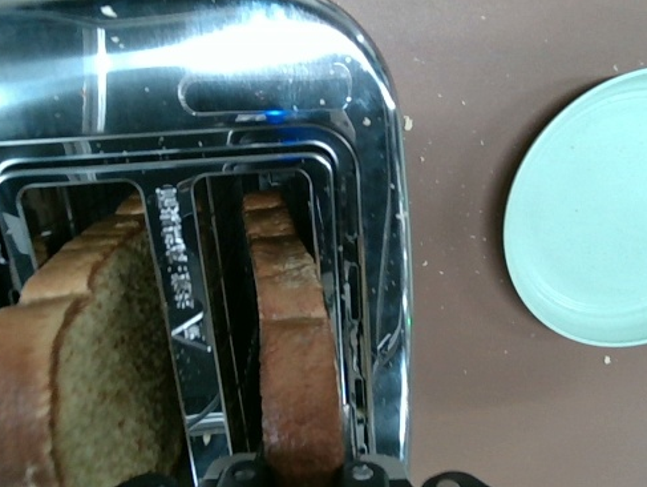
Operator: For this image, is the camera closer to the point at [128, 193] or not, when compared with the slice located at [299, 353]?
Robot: no
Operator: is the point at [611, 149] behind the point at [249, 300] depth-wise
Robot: yes
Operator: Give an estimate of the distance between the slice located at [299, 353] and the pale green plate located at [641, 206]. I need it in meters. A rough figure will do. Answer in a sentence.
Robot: I get 0.33 metres.
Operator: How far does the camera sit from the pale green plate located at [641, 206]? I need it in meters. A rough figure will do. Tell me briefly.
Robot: Roughly 0.36 metres from the viewpoint.
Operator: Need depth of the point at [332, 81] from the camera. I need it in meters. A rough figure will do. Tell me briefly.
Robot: Roughly 0.15 metres from the viewpoint.
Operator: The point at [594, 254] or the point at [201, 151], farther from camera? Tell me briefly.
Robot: The point at [594, 254].
